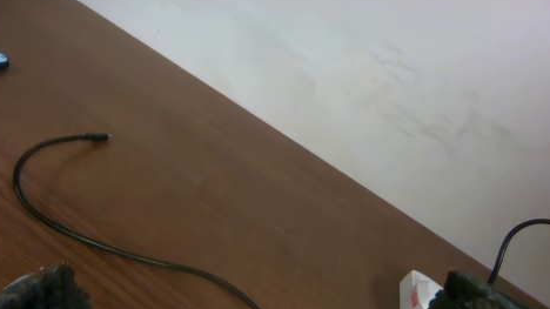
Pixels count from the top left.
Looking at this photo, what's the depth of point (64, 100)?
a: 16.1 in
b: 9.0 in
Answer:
a
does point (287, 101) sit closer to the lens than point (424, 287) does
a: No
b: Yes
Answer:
a
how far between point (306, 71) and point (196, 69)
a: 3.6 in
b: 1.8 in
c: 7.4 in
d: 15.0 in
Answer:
c
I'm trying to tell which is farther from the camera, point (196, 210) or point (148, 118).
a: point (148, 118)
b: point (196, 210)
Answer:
a
